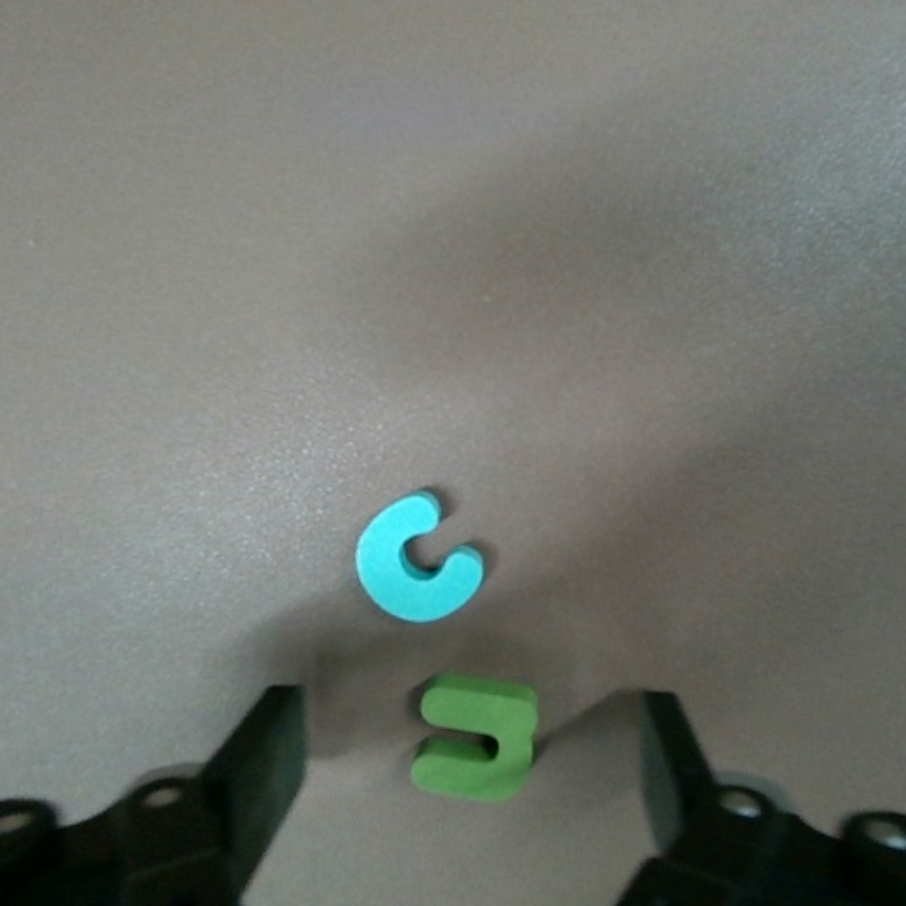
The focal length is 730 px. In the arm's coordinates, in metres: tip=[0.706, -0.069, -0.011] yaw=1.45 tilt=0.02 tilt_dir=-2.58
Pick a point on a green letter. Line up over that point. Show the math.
Green letter: at (476, 738)
Where the gripper would land: (471, 737)
Gap right in the picture ~ 0.002 m
Gap up in the picture ~ 0.002 m
Picture right, in the arm's axes = (cos(yaw), sin(yaw)) = (cos(1.45), sin(1.45)) = (0.121, 0.993)
Picture up, in the arm's axes = (-sin(yaw), cos(yaw)) = (-0.993, 0.121)
Move = gap right * picture right + gap up * picture up = 0.002 * (0.121, 0.993) + 0.002 * (-0.993, 0.121) = (-0.002, 0.002) m
New position = tip + move = (0.706, -0.069) + (-0.002, 0.002) = (0.704, -0.067) m
Length of the move = sqrt((-0.002)**2 + 0.002**2) = 0.003 m
Lined up before the move (within 0.02 m)? 0.003 < 0.02, so yes
